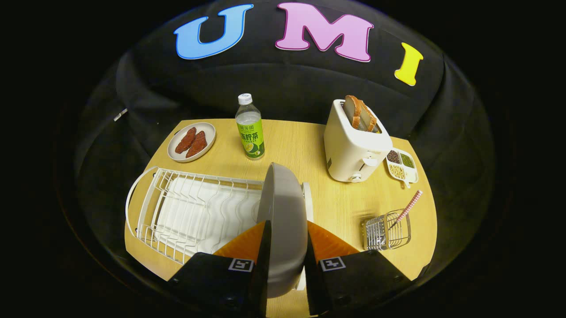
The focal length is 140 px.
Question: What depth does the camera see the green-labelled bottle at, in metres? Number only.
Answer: 0.315

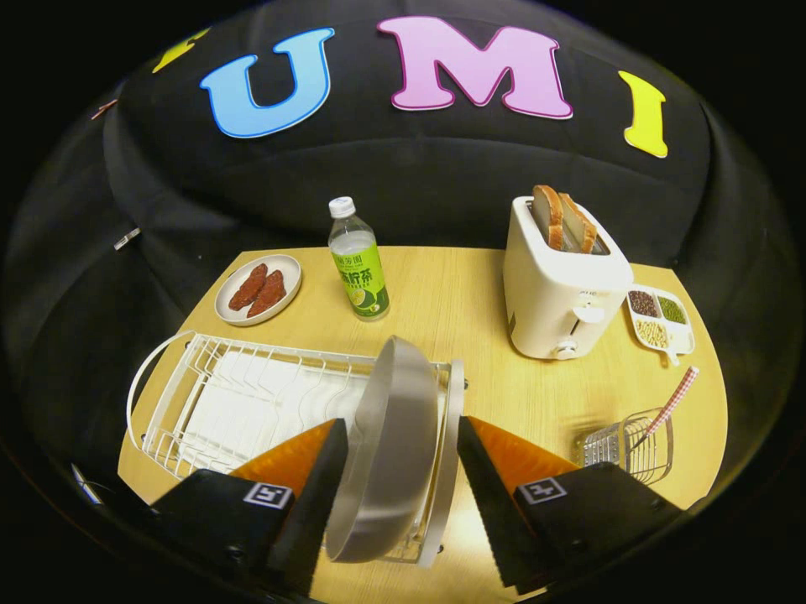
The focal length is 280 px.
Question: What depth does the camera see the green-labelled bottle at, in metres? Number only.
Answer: 0.338

